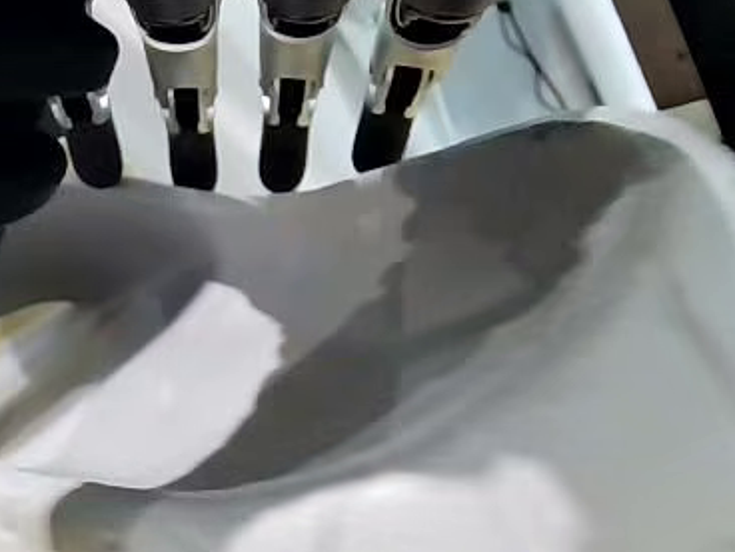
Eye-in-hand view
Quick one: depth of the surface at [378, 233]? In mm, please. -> 126 mm
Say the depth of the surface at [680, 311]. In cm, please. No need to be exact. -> 10 cm
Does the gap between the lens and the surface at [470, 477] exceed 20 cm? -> No
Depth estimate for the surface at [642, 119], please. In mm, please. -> 124 mm
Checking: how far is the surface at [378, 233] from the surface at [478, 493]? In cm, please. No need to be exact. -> 6 cm
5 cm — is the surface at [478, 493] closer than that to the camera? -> No
